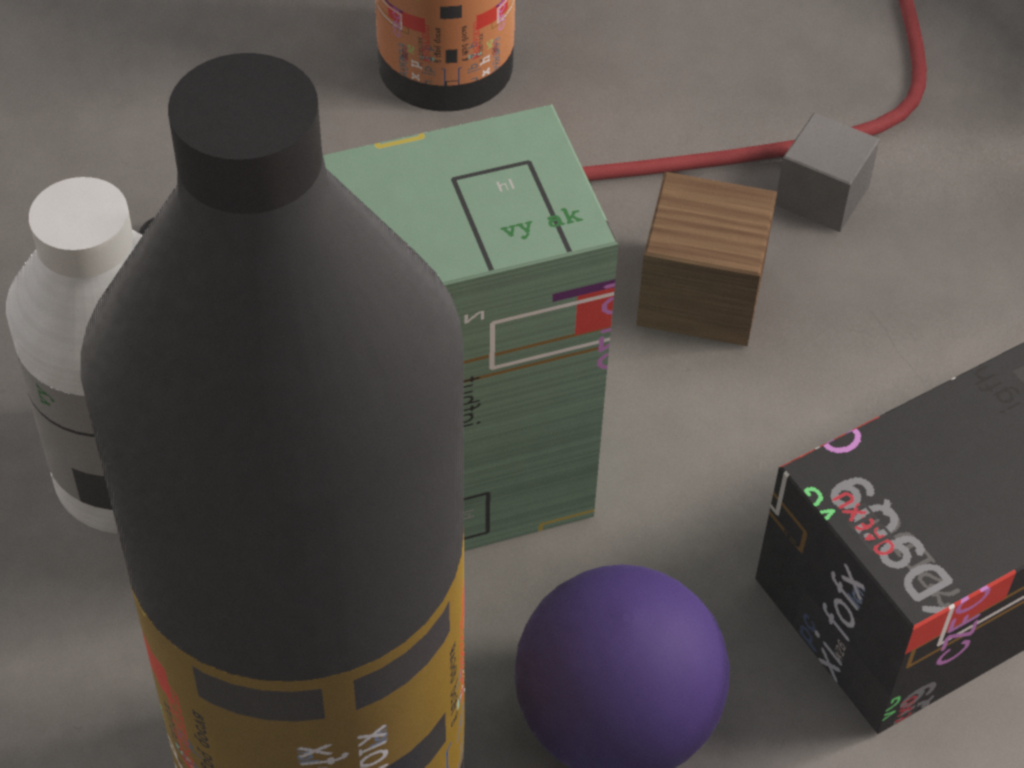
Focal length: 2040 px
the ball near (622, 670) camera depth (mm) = 613
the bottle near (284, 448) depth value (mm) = 439
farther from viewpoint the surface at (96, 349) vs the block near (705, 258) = block near (705, 258)
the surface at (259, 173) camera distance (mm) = 404
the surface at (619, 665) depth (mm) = 614
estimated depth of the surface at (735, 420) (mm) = 750
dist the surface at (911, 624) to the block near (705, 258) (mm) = 177
